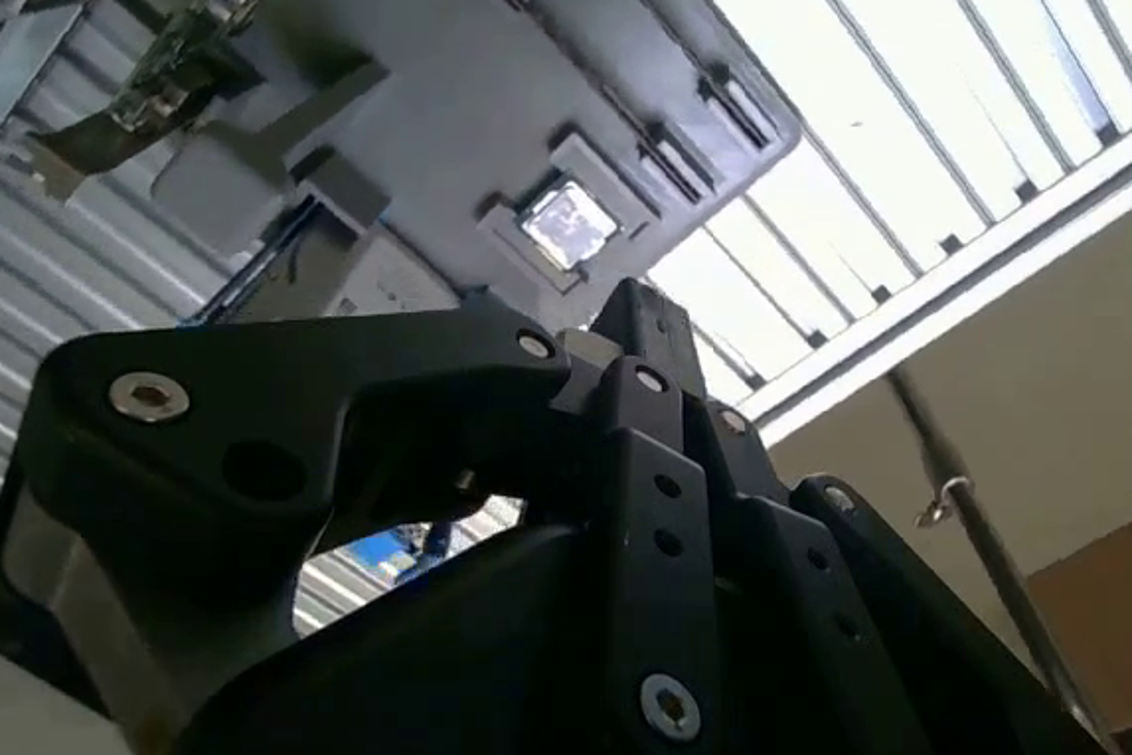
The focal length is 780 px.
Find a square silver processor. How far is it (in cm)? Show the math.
Location: (567, 224)
Edges: (539, 197), (595, 253)
Span in the image = √((595 - 539)² + (253 - 197)²) = 79 px
Actual span ≈ 3.6 cm
Depth = focal length × actual span / span in the image = 780 × 3.6 / 79 = 35.5 cm
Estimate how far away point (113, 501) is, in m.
0.07
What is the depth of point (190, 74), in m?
0.30
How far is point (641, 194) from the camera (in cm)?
35.3
